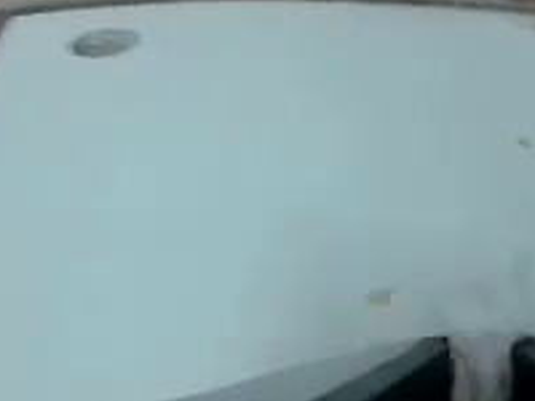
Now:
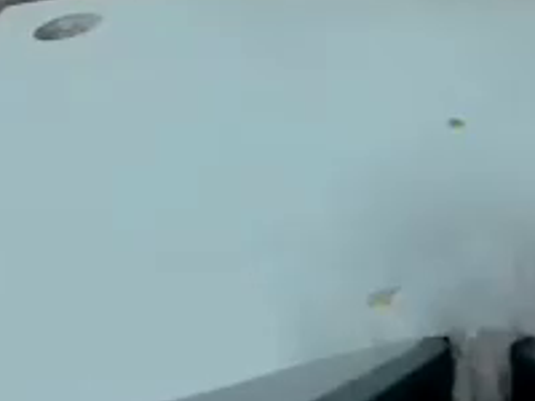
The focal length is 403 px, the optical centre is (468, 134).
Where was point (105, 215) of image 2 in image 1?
[254, 236]
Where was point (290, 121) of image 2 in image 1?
[386, 141]
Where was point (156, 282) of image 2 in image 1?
[341, 291]
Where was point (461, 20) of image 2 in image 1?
[475, 45]
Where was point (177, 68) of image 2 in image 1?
[250, 90]
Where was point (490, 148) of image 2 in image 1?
out of view
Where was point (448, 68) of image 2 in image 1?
[487, 91]
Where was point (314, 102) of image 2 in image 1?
[397, 124]
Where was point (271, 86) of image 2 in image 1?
[351, 109]
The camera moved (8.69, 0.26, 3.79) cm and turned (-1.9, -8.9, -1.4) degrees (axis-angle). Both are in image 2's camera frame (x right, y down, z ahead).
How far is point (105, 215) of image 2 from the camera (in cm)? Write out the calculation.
Match in image 1: (254, 236)
Lens distortion: too large to triangulate
Depth by eye ~ 13.7 cm
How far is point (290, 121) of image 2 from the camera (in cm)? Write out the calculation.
Match in image 1: (386, 141)
Lens distortion: too large to triangulate
Depth by eye ~ 21.3 cm
